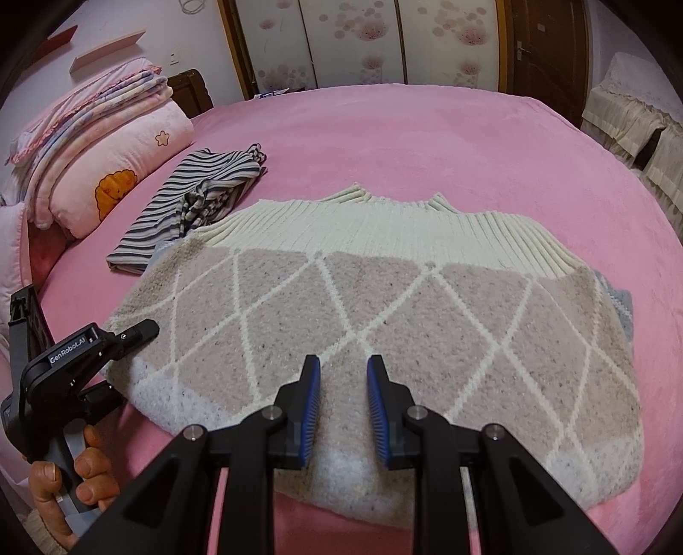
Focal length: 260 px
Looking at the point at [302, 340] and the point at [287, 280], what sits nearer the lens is the point at [302, 340].
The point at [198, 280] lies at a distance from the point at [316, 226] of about 120 millimeters.
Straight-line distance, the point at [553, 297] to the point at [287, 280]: 203 millimeters.
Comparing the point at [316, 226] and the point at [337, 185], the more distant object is the point at [337, 185].
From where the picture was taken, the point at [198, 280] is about 210 millimeters away.
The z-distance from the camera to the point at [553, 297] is 150 millimeters.
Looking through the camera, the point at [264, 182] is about 379 millimeters away.
